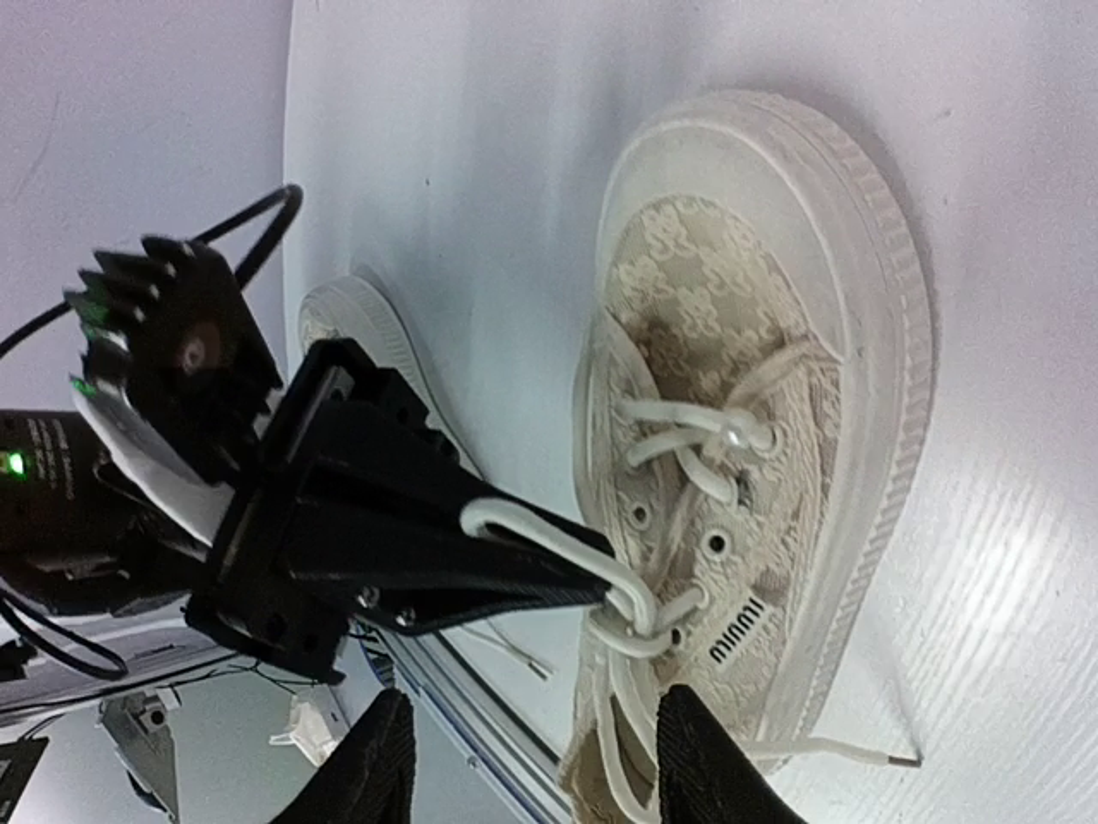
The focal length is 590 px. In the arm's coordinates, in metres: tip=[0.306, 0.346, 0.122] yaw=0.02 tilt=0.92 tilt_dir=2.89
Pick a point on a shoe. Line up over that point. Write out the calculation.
Shoe: at (752, 381)
Where the gripper would land: (774, 569)
Gap right in the image ≈ -0.013 m
Gap up in the image ≈ 0.046 m
Image right, in the arm's axes = (cos(yaw), sin(yaw)) = (cos(0.02), sin(0.02)) = (1.000, 0.020)
Image up, in the arm's axes = (-sin(yaw), cos(yaw)) = (-0.020, 1.000)
Move = gap right · image right + gap up · image up = -0.013 · (1.000, 0.020) + 0.046 · (-0.020, 1.000) = (-0.014, 0.046) m
Target = tip + move = (0.306, 0.346) + (-0.014, 0.046) = (0.292, 0.392) m
Distance to move = √((-0.014)² + 0.046²) = 0.048 m
Lined up before the move (within 0.02 m)? 0.048 ≥ 0.02, so no
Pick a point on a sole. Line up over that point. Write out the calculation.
Sole: at (764, 155)
Where the gripper would land: (774, 569)
Gap right in the image ≈ -0.010 m
Gap up in the image ≈ 0.100 m
Image right, in the arm's axes = (cos(yaw), sin(yaw)) = (cos(0.02), sin(0.02)) = (1.000, 0.020)
Image up, in the arm's axes = (-sin(yaw), cos(yaw)) = (-0.020, 1.000)
Move = gap right · image right + gap up · image up = -0.010 · (1.000, 0.020) + 0.100 · (-0.020, 1.000) = (-0.012, 0.100) m
Target = tip + move = (0.306, 0.346) + (-0.012, 0.100) = (0.294, 0.446) m
Distance to move = √((-0.012)² + 0.100²) = 0.101 m
Lined up before the move (within 0.02 m)? 0.101 ≥ 0.02, so no
